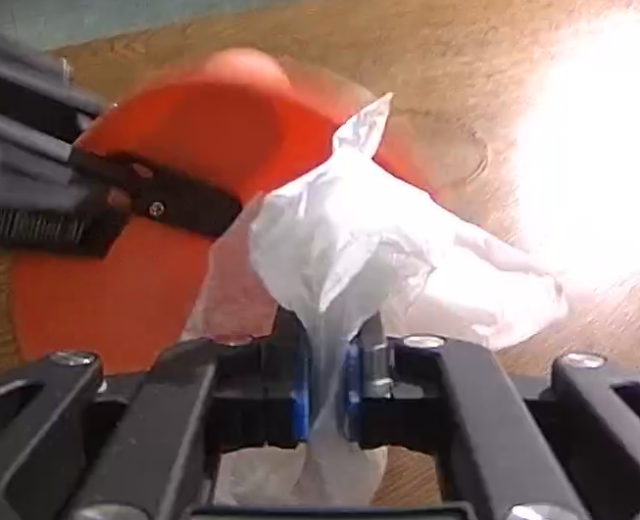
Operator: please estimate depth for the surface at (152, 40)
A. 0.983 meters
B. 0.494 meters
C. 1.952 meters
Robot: B
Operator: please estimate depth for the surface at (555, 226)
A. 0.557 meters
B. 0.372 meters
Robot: B
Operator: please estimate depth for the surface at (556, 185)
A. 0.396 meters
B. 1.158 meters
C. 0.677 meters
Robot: A
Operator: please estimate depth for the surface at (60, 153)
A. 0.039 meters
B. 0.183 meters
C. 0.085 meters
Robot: B
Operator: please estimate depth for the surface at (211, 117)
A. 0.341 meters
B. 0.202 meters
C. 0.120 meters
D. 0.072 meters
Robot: B
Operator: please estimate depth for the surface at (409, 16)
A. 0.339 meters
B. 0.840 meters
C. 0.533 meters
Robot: C
